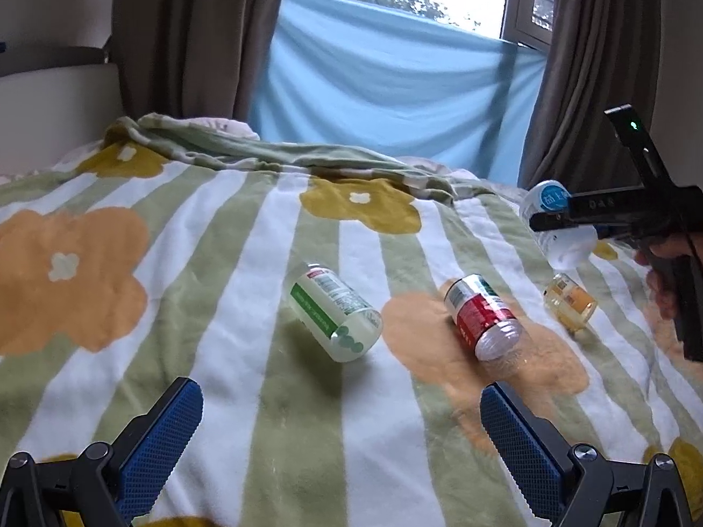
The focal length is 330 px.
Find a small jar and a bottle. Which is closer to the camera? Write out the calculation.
Small jar: pixel (568, 301), depth ~ 42.5 cm
Bottle: pixel (344, 323), depth ~ 31.3 cm
Depths: 31.3 < 42.5
Answer: bottle
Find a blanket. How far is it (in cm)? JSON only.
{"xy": [335, 508], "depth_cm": 21.3}
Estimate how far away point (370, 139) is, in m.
1.115
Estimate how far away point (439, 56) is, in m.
0.919
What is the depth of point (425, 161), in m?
0.975
